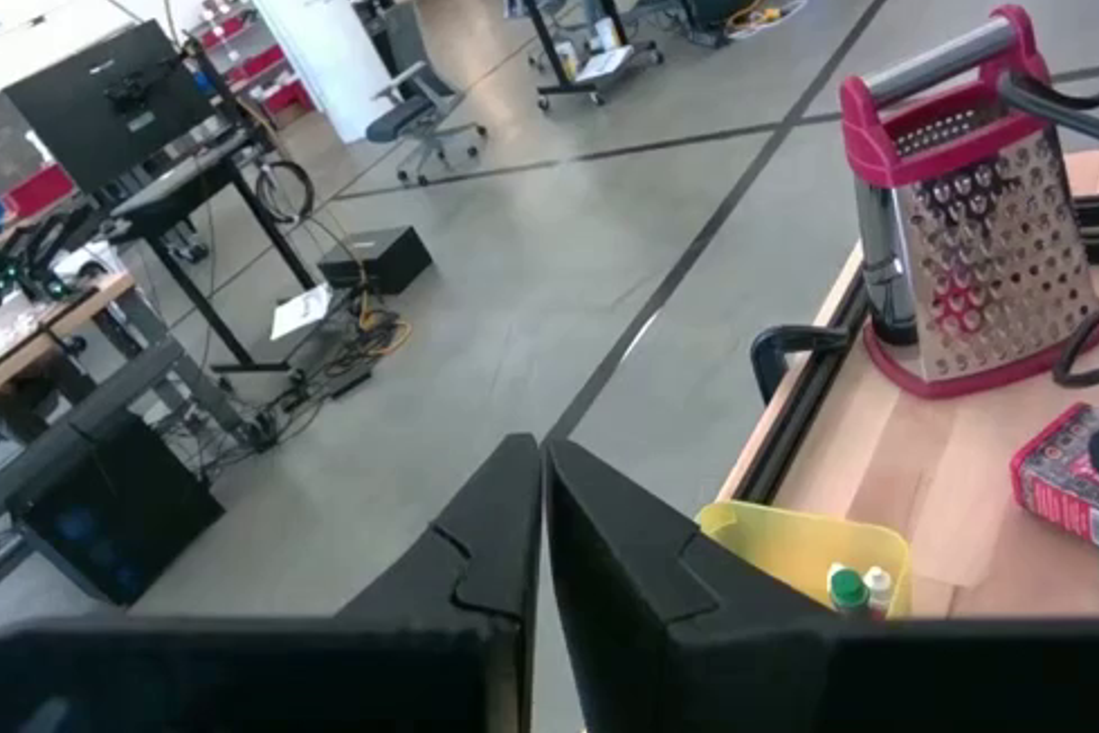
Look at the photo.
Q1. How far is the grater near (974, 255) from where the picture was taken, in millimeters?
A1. 492

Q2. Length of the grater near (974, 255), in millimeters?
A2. 242

